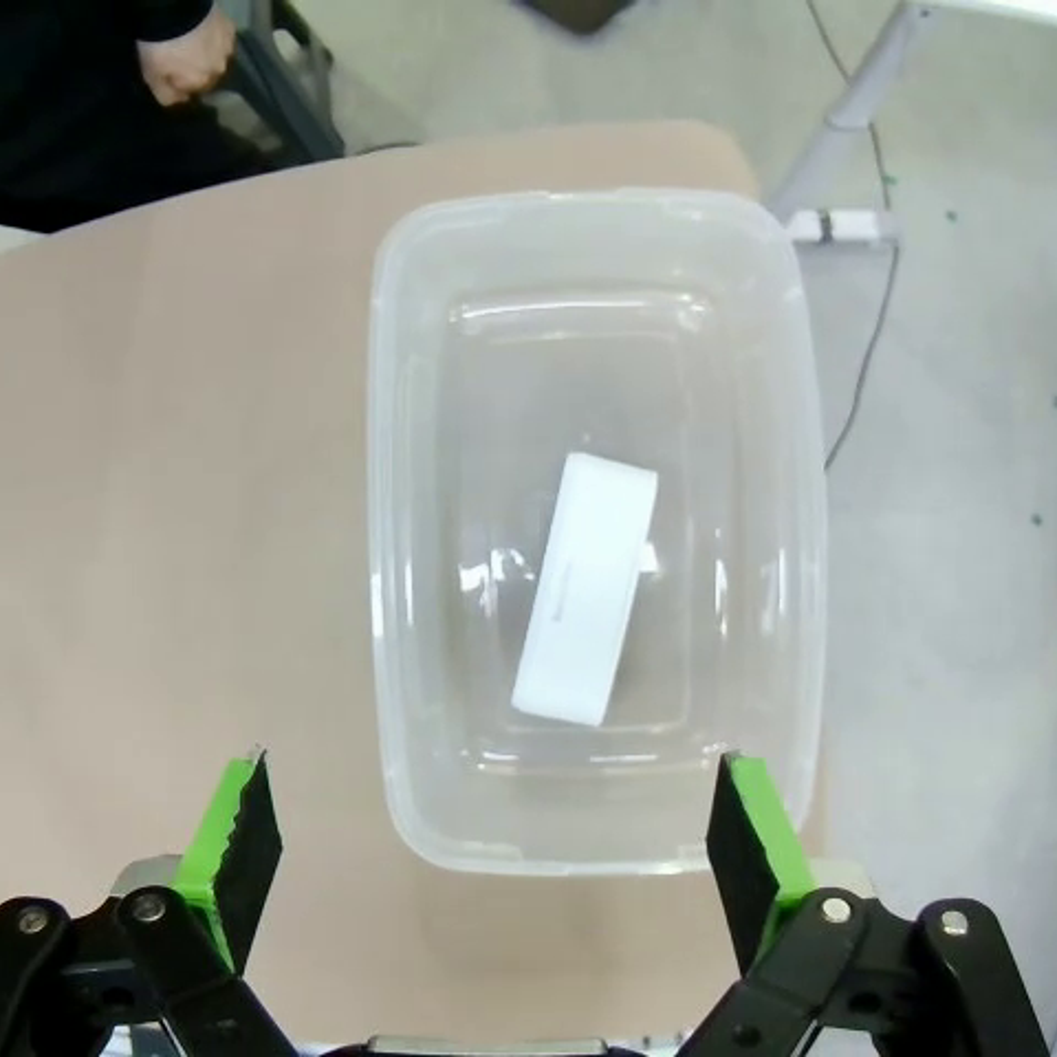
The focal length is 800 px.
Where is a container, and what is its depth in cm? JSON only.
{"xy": [613, 324], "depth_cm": 45.6}
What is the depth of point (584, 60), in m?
1.331
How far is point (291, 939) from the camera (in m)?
0.489
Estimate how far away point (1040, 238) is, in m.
1.215
